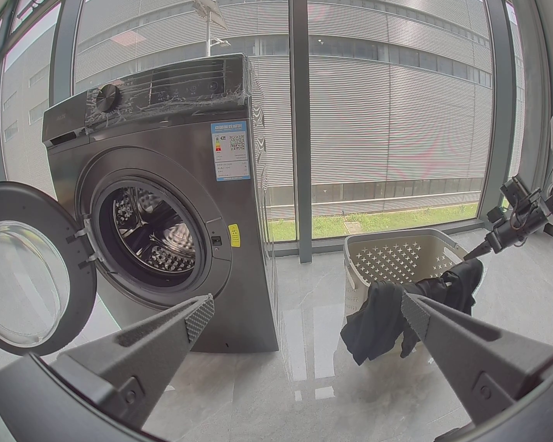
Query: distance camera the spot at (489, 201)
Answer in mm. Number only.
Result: 1034
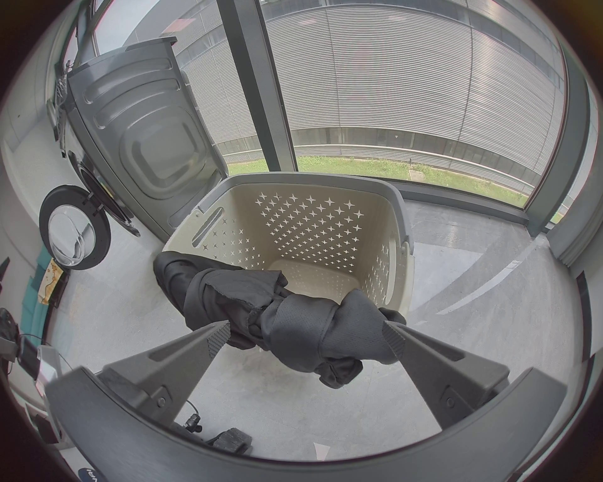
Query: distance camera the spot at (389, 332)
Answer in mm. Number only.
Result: 89
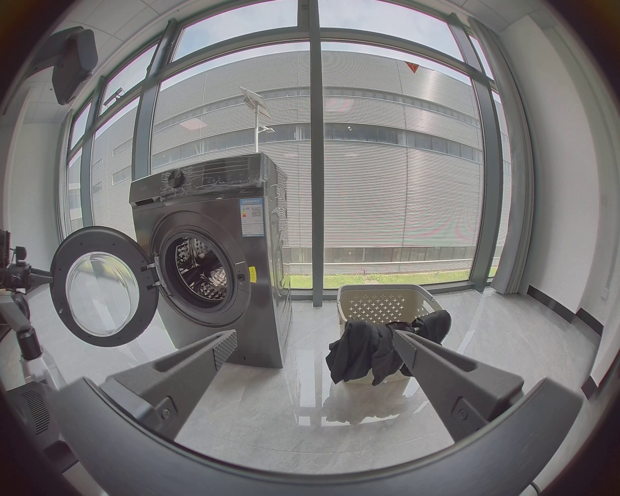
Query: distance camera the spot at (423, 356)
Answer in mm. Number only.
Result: 66
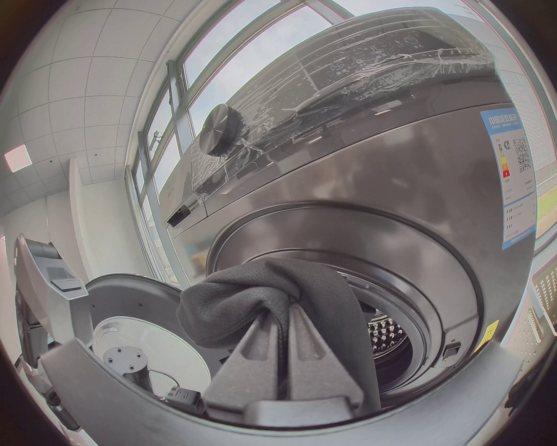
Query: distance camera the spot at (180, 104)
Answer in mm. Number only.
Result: 1125
